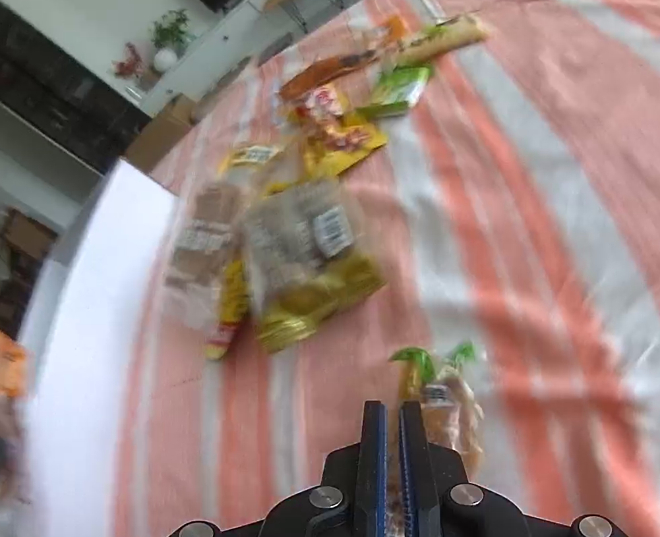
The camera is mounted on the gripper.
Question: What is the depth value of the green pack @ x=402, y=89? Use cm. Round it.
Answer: Depth: 31 centimeters.

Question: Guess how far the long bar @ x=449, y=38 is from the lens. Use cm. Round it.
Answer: Somewhere near 30 centimeters.

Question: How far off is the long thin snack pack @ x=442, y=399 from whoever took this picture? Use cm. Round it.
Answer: I'd estimate 17 centimeters.

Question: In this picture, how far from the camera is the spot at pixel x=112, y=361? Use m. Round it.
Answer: The camera is 0.40 meters from the spot at pixel x=112, y=361.

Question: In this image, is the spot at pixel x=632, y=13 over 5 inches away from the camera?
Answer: Yes.

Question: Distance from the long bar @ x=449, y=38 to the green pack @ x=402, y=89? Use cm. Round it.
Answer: Looks like 6 centimeters.

